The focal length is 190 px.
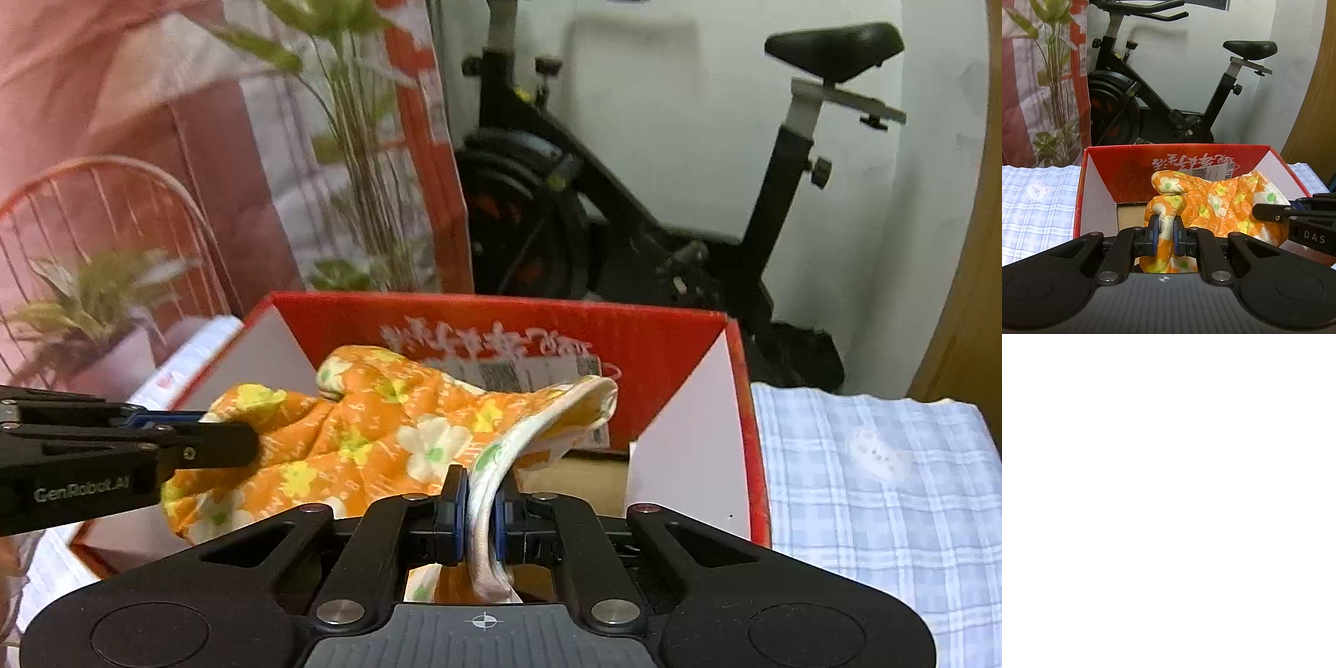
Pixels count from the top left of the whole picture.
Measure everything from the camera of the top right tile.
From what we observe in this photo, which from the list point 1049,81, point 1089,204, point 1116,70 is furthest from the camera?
point 1116,70

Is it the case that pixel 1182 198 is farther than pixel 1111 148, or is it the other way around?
pixel 1111 148

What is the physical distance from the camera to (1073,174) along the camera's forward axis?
0.379 metres

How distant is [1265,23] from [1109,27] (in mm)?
850

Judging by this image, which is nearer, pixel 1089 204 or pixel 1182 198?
pixel 1182 198

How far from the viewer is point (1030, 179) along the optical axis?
347 mm

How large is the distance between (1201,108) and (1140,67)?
45.3cm

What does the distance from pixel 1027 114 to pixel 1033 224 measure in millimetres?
370

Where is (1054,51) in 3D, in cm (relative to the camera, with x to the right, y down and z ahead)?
(-37.6, -38.9, 46.8)

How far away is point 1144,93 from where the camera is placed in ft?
2.880

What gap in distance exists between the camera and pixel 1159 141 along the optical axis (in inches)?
41.55

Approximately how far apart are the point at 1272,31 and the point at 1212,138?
2.515 ft

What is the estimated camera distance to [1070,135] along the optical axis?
72.3 cm

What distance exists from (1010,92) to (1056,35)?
0.846 ft

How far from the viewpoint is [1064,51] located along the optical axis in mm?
524

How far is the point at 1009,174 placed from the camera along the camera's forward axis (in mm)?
342

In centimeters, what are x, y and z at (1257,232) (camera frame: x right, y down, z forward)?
(9.1, 6.5, 17.3)

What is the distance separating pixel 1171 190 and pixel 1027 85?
0.537 meters

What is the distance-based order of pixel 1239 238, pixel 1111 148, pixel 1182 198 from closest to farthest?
pixel 1239 238 < pixel 1182 198 < pixel 1111 148

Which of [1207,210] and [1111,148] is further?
[1111,148]

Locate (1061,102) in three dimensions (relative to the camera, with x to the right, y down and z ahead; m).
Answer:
(-0.399, -0.244, 0.608)

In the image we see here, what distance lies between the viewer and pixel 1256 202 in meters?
0.187

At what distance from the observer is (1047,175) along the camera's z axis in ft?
1.202
